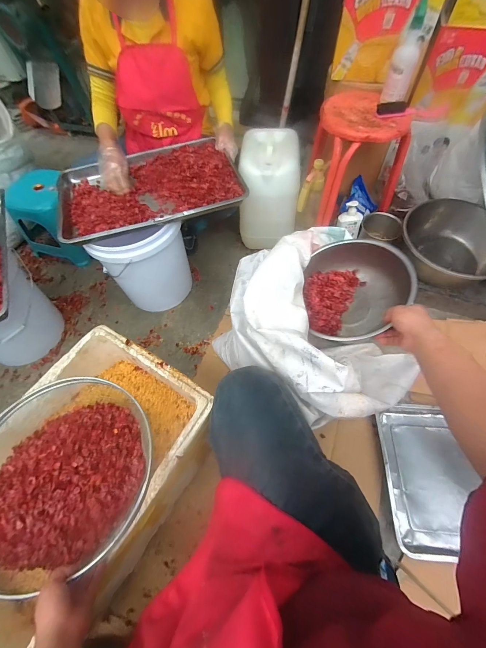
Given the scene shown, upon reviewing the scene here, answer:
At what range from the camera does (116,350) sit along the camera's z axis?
0.934 metres

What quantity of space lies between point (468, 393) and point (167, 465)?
58.0 cm

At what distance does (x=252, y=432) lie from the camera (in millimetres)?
436

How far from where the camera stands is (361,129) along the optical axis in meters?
0.852

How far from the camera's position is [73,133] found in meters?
2.047

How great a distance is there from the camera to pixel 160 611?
17.92 inches

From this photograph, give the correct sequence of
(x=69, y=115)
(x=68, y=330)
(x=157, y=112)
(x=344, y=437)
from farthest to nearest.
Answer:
1. (x=69, y=115)
2. (x=68, y=330)
3. (x=157, y=112)
4. (x=344, y=437)

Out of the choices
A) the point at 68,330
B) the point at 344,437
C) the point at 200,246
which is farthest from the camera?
the point at 200,246

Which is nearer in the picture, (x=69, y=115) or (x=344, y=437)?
(x=344, y=437)

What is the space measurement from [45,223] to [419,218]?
1717mm

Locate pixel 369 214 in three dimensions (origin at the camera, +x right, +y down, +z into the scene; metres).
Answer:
(0.556, -0.480, 1.241)

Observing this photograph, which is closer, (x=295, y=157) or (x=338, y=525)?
(x=338, y=525)

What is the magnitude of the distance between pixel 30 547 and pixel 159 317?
79.3 cm

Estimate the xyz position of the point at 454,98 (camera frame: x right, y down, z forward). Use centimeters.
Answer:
(83.3, -88.6, 111.4)

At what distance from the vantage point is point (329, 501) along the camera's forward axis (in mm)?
410

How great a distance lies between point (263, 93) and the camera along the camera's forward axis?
1.959m

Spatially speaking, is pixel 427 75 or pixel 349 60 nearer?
pixel 349 60

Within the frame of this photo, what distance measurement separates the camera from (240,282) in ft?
2.327

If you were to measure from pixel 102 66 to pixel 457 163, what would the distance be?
4.681ft

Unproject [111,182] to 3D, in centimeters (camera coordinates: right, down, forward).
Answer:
(-44.6, -47.8, 96.0)

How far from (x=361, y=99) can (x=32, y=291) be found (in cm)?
131.8

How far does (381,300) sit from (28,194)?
1526 millimetres

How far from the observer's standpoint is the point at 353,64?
0.983 metres
